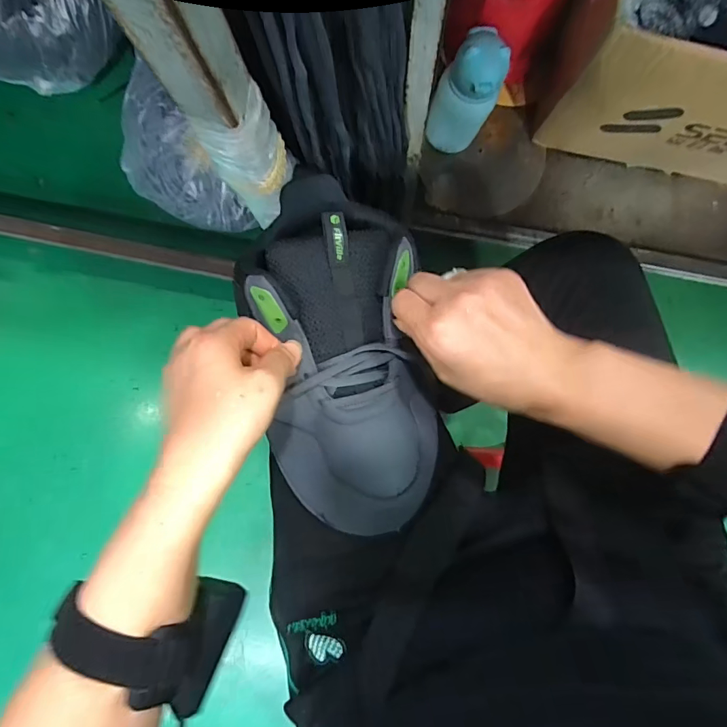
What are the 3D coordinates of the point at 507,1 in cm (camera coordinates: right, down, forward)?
(16.0, -40.1, 50.3)

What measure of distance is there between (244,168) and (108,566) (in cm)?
23.5

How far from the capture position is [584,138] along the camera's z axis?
66.6cm

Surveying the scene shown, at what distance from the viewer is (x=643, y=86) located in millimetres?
516

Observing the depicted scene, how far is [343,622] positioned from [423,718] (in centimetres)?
12.3

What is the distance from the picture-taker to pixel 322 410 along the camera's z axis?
1.073ft

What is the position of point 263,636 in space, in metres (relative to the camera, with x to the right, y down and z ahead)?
(-0.085, 0.234, 0.389)

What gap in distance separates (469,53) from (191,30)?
468mm

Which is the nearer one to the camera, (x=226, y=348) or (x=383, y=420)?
(x=226, y=348)

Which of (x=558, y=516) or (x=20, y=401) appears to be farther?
(x=20, y=401)

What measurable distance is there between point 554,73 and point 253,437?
0.691 m

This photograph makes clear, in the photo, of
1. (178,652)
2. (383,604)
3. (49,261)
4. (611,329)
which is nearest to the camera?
(178,652)

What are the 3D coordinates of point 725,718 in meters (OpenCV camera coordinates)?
(0.137, 0.134, 0.171)

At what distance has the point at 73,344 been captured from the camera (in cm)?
85.8

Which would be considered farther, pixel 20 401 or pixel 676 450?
pixel 20 401

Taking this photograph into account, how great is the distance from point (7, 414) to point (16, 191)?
443 millimetres

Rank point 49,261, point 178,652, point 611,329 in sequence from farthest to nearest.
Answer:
point 49,261, point 611,329, point 178,652

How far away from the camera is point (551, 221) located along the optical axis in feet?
2.418

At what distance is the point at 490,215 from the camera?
0.729 m

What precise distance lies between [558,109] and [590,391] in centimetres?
51.6

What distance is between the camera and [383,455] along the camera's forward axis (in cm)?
33.2

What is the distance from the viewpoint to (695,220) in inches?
28.07

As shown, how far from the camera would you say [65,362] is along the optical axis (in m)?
0.862
